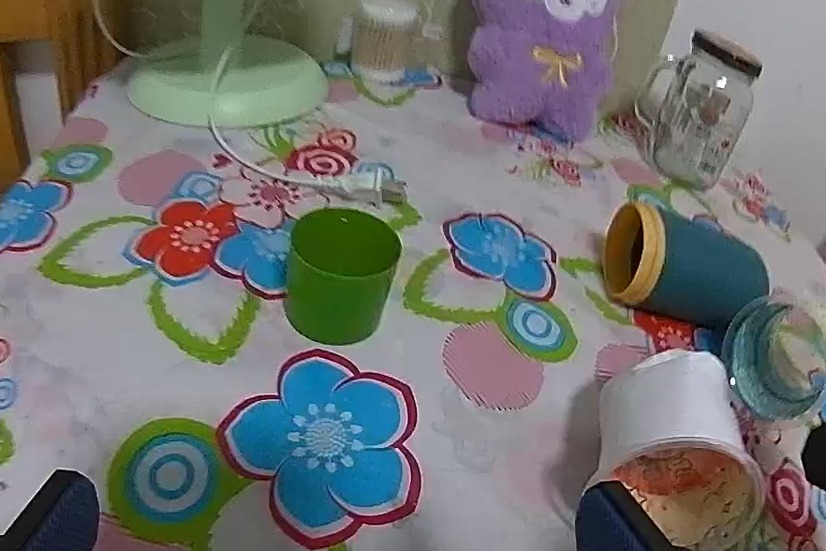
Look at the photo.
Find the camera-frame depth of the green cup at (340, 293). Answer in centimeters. ~25 cm
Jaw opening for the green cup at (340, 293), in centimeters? ~5 cm
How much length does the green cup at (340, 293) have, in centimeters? ~7 cm
